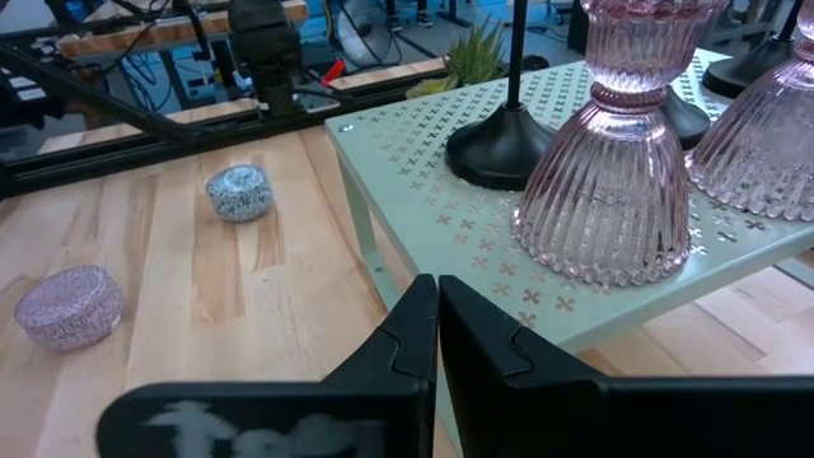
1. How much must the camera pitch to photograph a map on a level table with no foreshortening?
51 deg
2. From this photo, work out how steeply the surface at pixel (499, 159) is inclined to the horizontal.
28 deg
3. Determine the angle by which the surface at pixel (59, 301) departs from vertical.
85 deg
